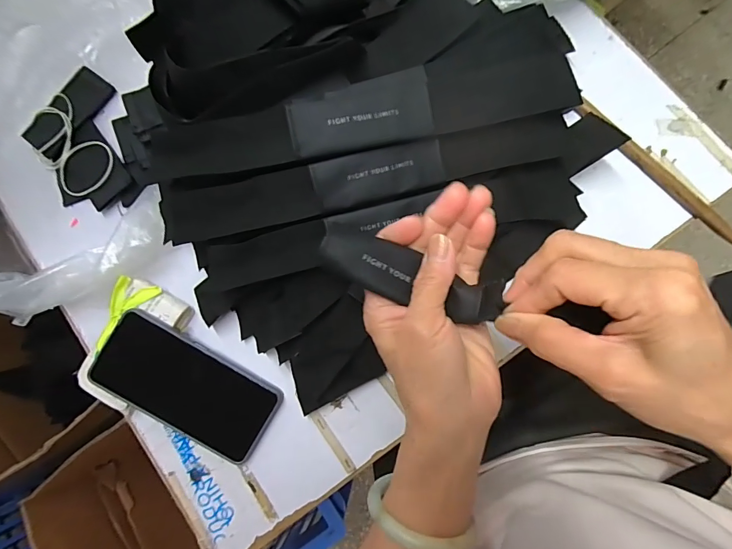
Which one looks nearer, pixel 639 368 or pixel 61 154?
pixel 639 368

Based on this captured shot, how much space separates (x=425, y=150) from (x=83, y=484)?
3.172 feet

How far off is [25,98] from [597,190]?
0.614m

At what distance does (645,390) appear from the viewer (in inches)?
6.36

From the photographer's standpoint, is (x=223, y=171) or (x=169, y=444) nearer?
(x=223, y=171)

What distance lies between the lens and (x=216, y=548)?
1.169 ft

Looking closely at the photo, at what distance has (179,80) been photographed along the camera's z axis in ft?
0.980

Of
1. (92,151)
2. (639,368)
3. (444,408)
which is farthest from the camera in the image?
(92,151)

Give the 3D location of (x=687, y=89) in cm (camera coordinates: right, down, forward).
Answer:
(87.1, -50.3, 104.2)

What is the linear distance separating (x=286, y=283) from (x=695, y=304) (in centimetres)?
25.3

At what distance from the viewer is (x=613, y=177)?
36.1cm

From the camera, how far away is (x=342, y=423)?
0.361 meters

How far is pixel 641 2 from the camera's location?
3.593ft

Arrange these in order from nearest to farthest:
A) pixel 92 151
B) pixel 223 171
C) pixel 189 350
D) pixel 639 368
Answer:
pixel 639 368, pixel 223 171, pixel 189 350, pixel 92 151

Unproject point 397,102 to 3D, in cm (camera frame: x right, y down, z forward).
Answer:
(2.3, -12.6, 28.1)

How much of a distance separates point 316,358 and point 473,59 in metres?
0.274

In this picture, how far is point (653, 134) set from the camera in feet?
1.178

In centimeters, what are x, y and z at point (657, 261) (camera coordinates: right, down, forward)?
(12.7, -0.6, 16.8)

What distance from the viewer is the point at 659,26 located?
1.052 metres

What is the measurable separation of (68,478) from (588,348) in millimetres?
978

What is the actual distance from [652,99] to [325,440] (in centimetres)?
44.7

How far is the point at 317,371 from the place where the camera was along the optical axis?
34.5 cm

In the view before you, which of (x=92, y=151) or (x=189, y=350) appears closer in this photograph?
(x=189, y=350)
